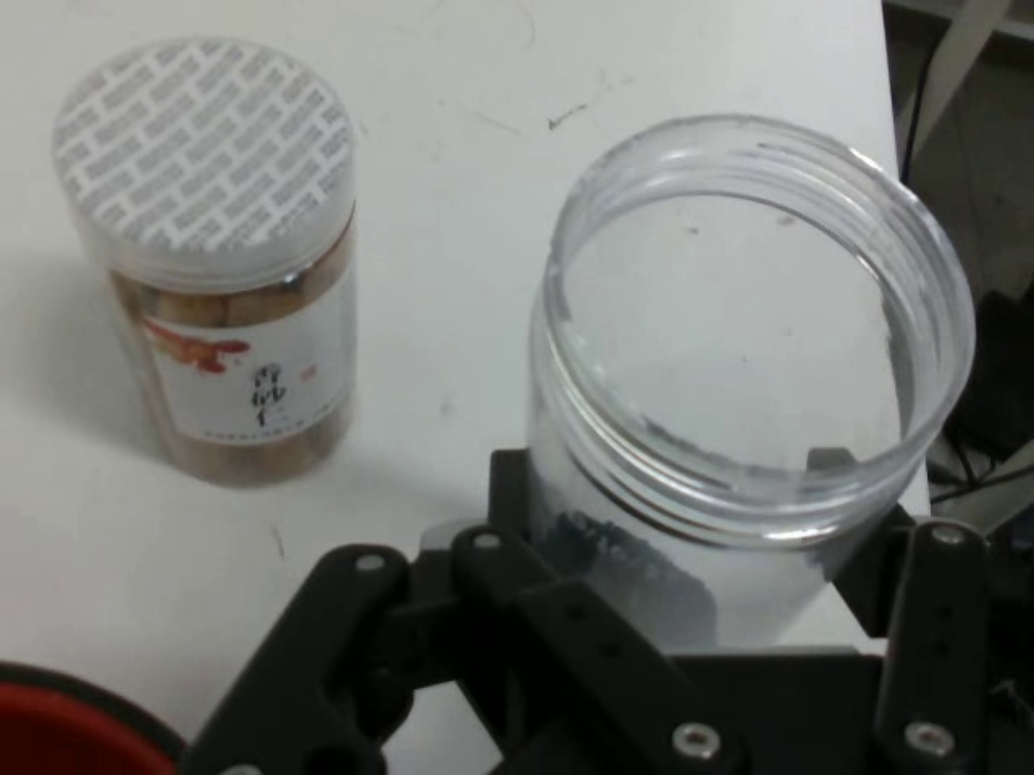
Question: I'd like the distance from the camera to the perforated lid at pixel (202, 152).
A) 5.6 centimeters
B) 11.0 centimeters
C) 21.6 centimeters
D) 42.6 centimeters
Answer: C

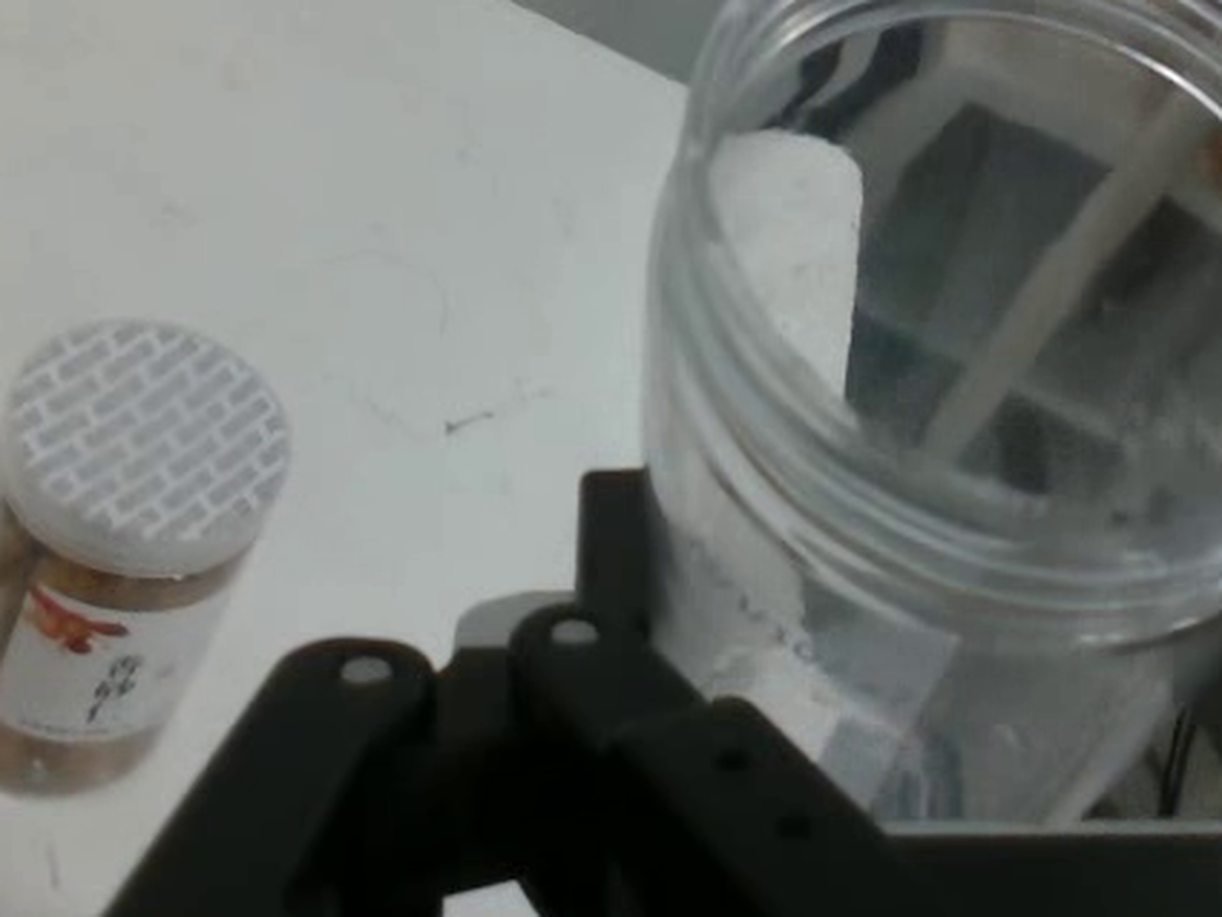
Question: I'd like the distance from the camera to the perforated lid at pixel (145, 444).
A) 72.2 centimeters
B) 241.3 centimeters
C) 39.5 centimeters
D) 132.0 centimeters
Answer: C

